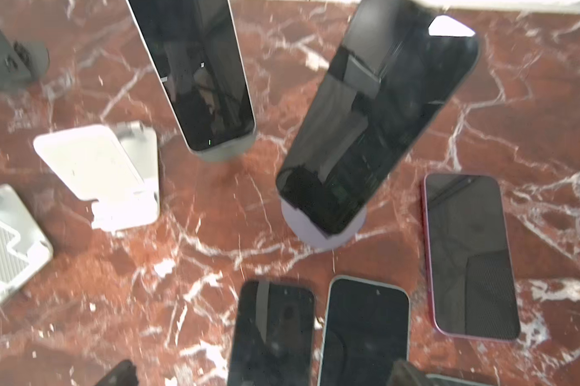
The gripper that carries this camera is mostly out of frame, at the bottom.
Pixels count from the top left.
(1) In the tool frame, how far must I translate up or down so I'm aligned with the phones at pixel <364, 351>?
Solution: 4.8 inches down.
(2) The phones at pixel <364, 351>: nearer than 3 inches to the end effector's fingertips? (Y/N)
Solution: N.
